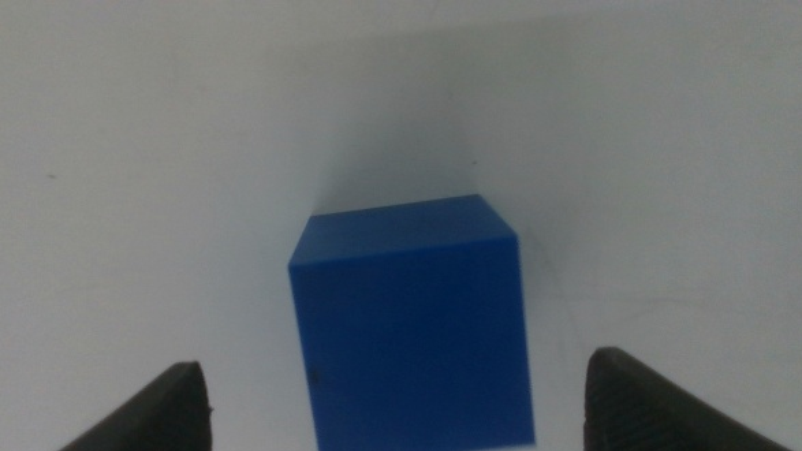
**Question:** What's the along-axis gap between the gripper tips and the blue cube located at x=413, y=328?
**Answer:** around 1.9 centimeters

